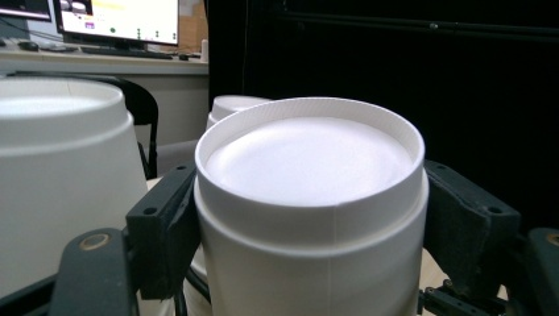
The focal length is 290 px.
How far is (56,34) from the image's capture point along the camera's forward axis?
4.986 feet

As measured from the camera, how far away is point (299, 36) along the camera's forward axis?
138.5cm

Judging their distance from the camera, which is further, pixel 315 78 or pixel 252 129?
pixel 315 78

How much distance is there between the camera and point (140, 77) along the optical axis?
4.890 ft

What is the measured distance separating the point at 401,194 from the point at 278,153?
3.8 cm

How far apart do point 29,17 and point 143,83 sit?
1.841ft

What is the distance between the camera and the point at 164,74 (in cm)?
157.8

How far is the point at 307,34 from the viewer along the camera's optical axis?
135.3 cm

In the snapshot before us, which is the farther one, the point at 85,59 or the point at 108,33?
the point at 108,33

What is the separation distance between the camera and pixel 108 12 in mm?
1542

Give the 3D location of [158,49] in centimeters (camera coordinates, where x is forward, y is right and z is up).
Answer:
(181.8, -77.3, 69.6)

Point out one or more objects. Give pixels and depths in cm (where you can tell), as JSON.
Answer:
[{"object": "held cup", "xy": [310, 198]}, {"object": "lit monitor", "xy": [119, 20], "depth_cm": 159.0}]

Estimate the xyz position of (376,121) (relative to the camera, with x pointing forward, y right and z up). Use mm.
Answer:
(96, 32, 12)

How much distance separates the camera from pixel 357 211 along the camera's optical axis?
60 millimetres

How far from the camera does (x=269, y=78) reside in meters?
1.557

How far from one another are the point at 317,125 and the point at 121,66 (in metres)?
1.582

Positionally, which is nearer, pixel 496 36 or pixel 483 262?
pixel 483 262

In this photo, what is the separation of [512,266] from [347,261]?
0.041 metres
